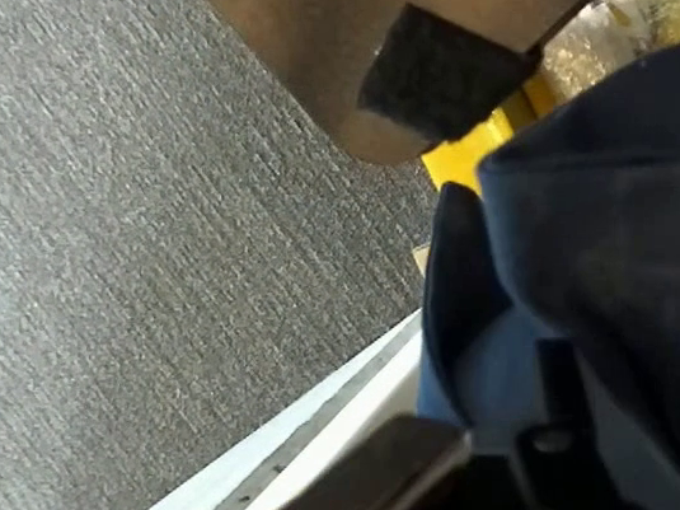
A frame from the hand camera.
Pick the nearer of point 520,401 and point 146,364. point 520,401
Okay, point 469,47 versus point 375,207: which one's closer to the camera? point 469,47
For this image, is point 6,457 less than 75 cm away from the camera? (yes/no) no
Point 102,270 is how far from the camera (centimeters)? 119.3 cm
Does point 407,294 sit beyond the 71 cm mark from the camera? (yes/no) yes
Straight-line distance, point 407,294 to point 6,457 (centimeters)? 61.0 cm
